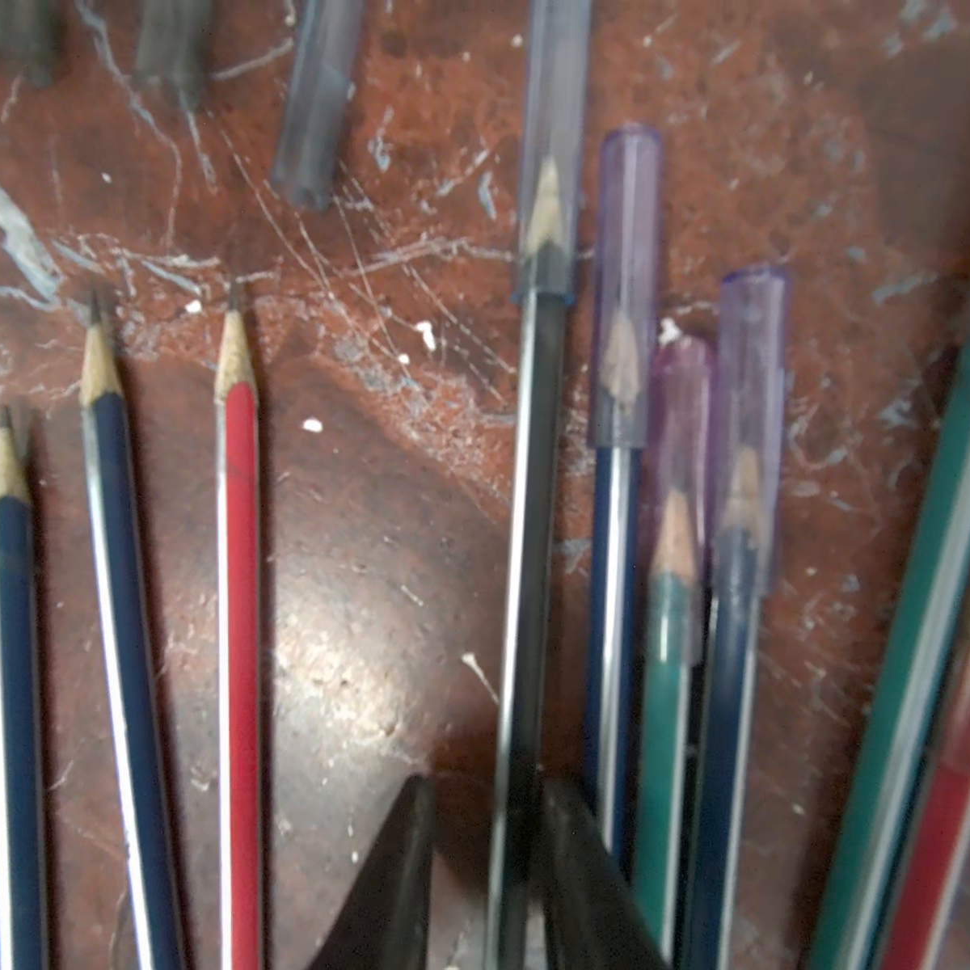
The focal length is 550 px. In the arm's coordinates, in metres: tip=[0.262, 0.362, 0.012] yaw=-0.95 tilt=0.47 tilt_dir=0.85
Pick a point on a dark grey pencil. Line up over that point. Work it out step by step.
Dark grey pencil: at (527, 546)
Spot straight below the gripper: (488, 800)
Error right in the picture ≈ 0.007 m
Error up in the picture ≈ 0.041 m
Picture right, in the arm's axes = (cos(yaw), sin(yaw)) = (cos(-0.95), sin(-0.95)) = (0.582, -0.813)
Picture up, in the arm's axes = (-sin(yaw), cos(yaw)) = (0.813, 0.582)
Move = error right * picture right + error up * picture up = 0.007 * (0.582, -0.813) + 0.041 * (0.813, 0.582) = (0.037, 0.018) m
Goal = tip + move = (0.262, 0.362) + (0.037, 0.018) = (0.299, 0.380) m
Distance to move = sqrt(0.037^2 + 0.018^2) = 0.041 m
Lined up before the move (within 0.02 m)? 0.041 >= 0.02, so no
